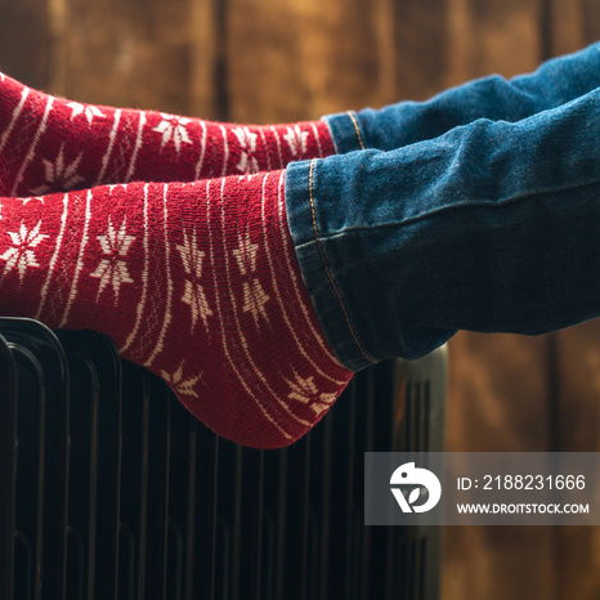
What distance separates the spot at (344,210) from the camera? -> about 45.6 cm
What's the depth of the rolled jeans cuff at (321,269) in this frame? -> about 45.9 cm
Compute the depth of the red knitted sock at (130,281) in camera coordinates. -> about 48.7 cm
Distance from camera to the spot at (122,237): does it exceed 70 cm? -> nope
